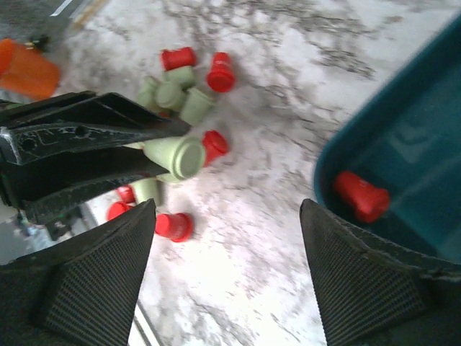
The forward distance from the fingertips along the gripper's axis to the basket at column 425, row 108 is 13.5 centimetres.
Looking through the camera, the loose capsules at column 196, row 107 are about 35.2 centimetres away.
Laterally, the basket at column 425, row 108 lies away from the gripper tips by 18.8 centimetres to the right.
